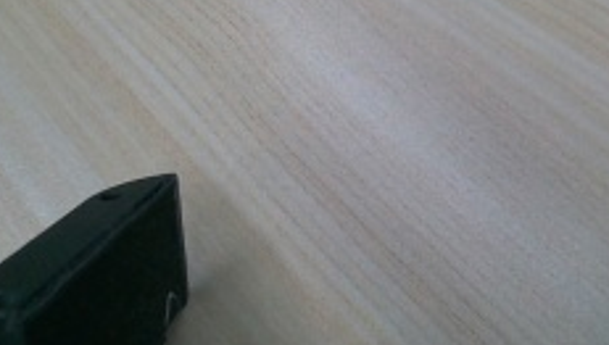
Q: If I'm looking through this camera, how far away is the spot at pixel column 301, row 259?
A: 10.2 centimeters
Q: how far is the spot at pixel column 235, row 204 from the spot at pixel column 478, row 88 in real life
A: 5.3 centimeters
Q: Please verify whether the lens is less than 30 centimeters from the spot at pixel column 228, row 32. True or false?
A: True
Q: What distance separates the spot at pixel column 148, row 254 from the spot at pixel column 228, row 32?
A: 6.5 centimeters
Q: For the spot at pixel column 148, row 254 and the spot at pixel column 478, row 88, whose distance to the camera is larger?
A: The spot at pixel column 478, row 88
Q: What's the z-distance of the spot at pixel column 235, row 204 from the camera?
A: 10.9 centimeters
